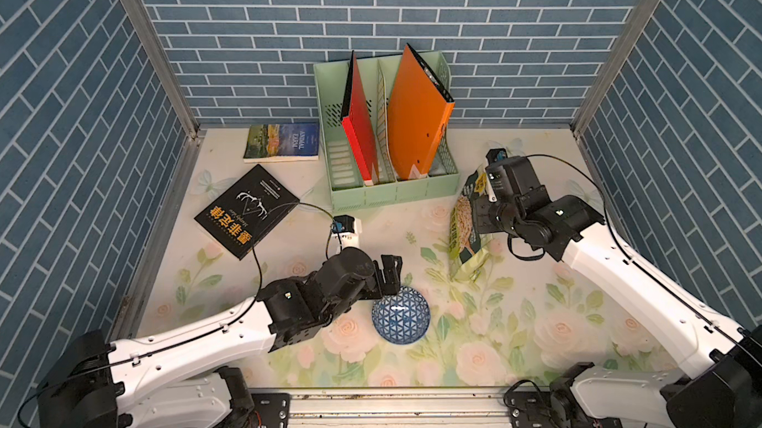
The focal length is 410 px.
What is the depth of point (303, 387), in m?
0.78
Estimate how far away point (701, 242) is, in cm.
81.3
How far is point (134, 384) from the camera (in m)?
0.42
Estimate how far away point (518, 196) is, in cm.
60.0
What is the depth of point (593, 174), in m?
1.19
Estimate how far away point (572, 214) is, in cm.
54.6
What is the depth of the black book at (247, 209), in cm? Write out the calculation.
Actual size ≈ 20.6 cm
Edge pixels: (217, 239), (277, 179)
Apparent size = √((277 − 217)² + (239 − 179)²) = 85 px
Depth = focal length × actual size / apparent size = 410 × 20.6 / 85 = 99.4 cm
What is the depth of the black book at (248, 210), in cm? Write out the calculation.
Actual size ≈ 14.8 cm
Edge pixels: (228, 189), (269, 230)
Apparent size = √((269 − 228)² + (230 − 189)²) = 58 px
Depth = focal length × actual size / apparent size = 410 × 14.8 / 58 = 104.6 cm
